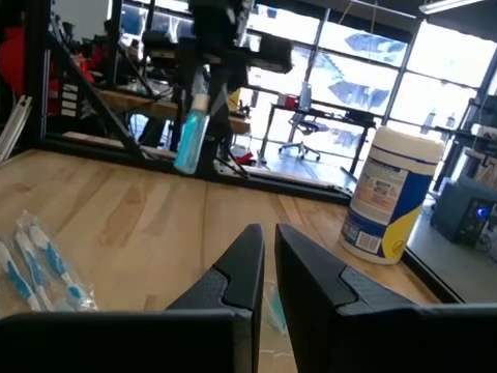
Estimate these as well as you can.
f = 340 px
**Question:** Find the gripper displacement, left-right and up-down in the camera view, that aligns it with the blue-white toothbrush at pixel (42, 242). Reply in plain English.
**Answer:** Approximately 24.6 centimeters to the left and 14.8 centimeters down.

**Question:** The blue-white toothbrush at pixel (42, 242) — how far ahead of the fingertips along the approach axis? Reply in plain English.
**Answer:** About 25.1 centimeters along the axis.

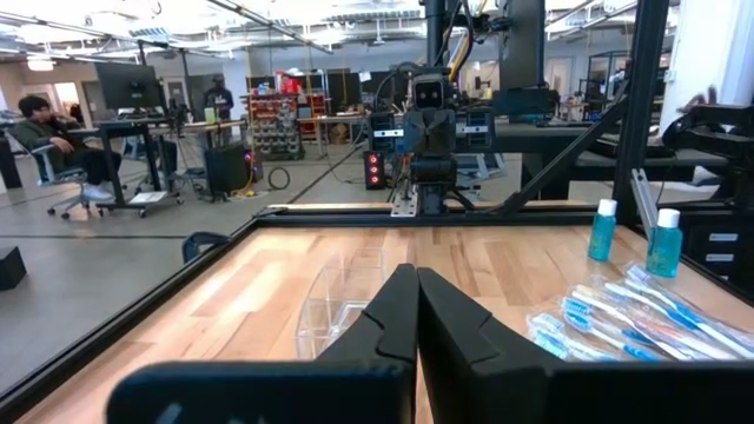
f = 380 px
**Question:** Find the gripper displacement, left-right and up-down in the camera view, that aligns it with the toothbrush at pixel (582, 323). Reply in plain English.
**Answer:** Approximately 16.4 centimeters to the right and 14.5 centimeters down.

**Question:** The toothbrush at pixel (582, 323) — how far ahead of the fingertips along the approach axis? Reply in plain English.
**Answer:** About 18.0 centimeters along the axis.

